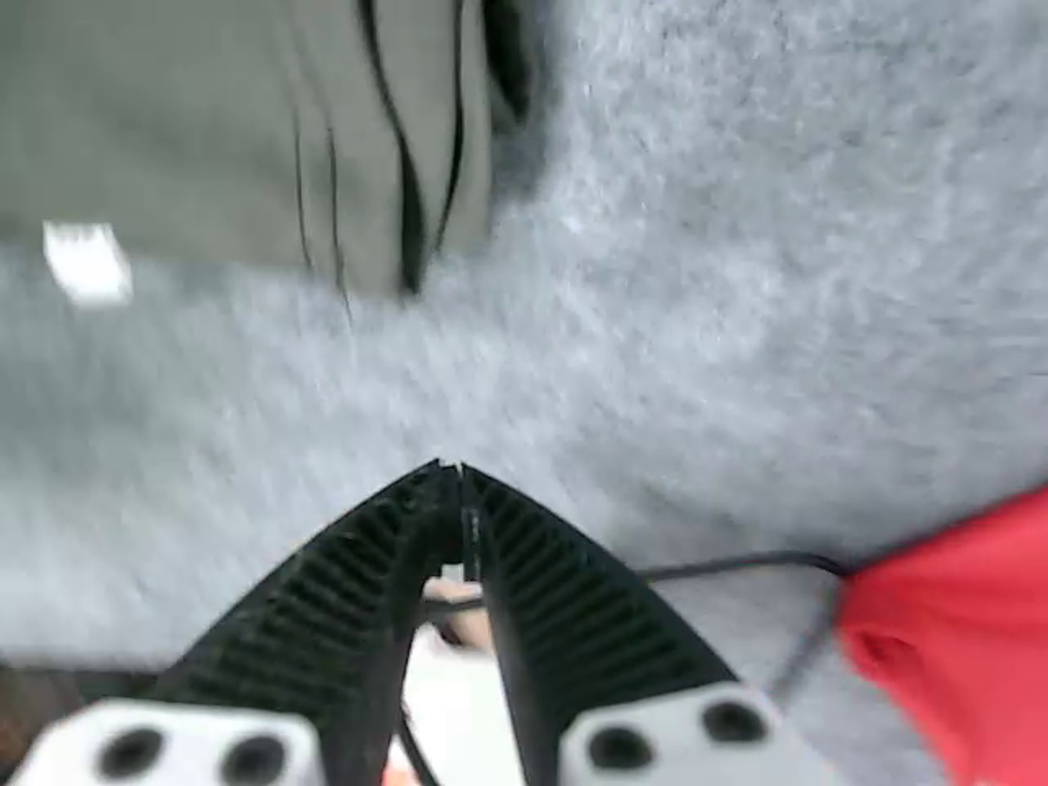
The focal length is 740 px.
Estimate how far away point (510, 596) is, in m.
0.103
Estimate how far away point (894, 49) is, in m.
0.143
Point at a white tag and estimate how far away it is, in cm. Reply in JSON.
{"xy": [87, 264], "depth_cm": 18.0}
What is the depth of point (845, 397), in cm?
18.7
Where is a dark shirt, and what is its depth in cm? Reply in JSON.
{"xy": [248, 133], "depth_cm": 16.1}
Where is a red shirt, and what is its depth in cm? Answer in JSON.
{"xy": [966, 641], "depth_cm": 20.9}
